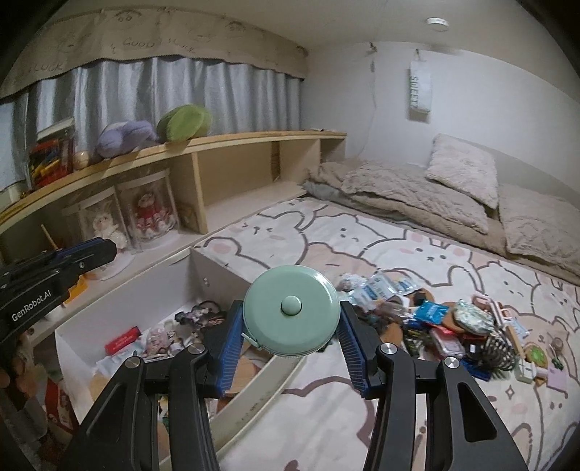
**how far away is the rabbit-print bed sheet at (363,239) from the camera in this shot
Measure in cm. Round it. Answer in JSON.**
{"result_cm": 70}

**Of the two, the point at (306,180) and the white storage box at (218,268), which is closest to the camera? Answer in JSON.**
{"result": "white storage box at (218,268)"}

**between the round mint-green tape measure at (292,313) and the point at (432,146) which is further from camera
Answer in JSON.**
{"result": "point at (432,146)"}

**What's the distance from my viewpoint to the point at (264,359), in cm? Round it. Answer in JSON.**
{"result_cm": 32}

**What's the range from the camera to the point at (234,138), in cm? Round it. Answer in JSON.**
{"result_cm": 61}

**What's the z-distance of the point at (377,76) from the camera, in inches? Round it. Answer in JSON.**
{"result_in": 37}

